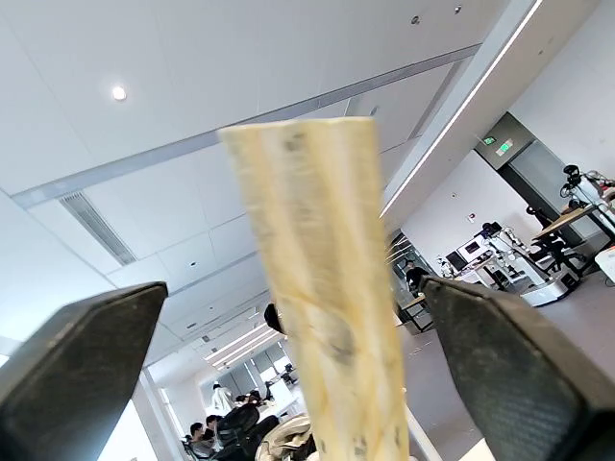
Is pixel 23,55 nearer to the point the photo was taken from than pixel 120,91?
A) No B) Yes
B) Yes
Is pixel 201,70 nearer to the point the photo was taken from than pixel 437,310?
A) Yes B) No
B) No
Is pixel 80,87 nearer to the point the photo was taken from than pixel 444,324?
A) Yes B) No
B) No
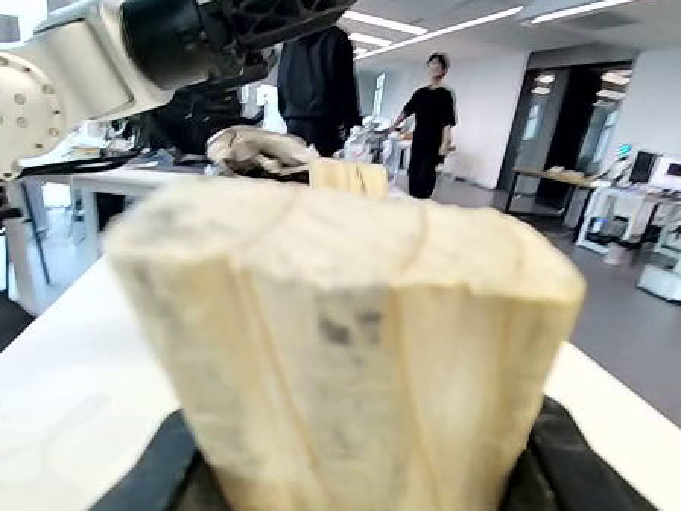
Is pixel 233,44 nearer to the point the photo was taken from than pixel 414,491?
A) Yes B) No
B) No
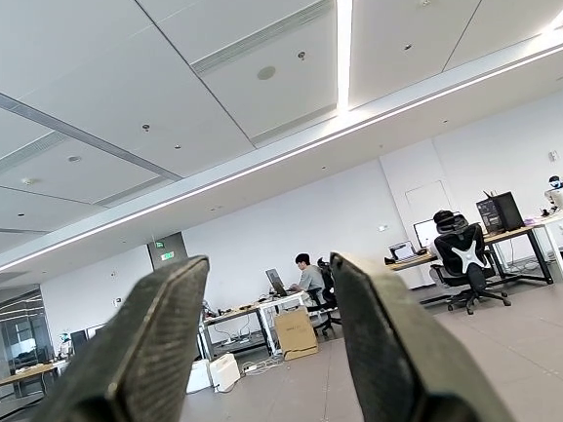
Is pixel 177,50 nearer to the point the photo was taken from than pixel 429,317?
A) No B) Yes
A) No
